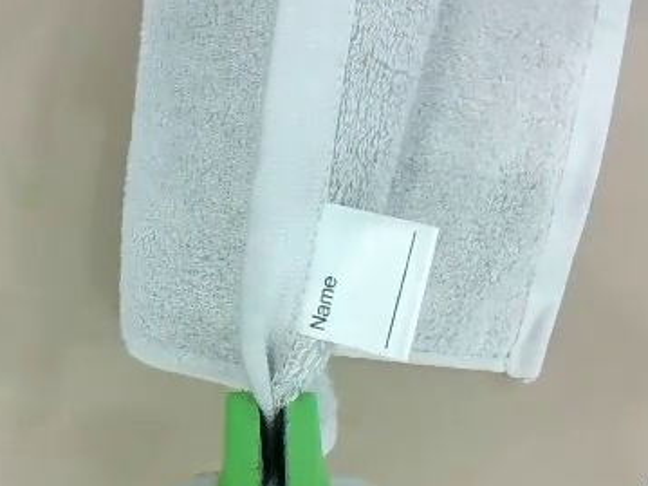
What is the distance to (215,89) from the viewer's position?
19.6cm

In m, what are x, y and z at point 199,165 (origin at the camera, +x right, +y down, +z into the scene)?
(-0.038, -0.024, 0.201)

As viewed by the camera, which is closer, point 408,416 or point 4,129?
point 4,129

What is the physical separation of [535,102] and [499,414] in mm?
141

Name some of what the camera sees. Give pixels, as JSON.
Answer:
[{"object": "white tag", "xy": [372, 308]}]

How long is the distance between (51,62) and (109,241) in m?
0.069

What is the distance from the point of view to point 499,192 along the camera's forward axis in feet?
0.844

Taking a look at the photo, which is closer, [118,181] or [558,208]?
[118,181]

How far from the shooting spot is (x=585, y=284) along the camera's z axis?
280 millimetres

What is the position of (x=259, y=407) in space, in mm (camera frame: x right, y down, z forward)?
(-14, 35, 137)

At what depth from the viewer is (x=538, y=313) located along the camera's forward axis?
0.913 ft

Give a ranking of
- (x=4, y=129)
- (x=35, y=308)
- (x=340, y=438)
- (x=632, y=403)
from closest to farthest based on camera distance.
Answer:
(x=4, y=129) < (x=35, y=308) < (x=340, y=438) < (x=632, y=403)

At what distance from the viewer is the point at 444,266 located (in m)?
0.262

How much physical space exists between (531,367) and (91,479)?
0.204m

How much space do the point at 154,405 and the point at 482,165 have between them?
16.4 centimetres

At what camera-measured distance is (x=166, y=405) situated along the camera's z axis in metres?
0.258

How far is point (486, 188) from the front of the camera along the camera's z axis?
10.07 inches

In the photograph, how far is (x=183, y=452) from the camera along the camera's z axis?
0.266 meters
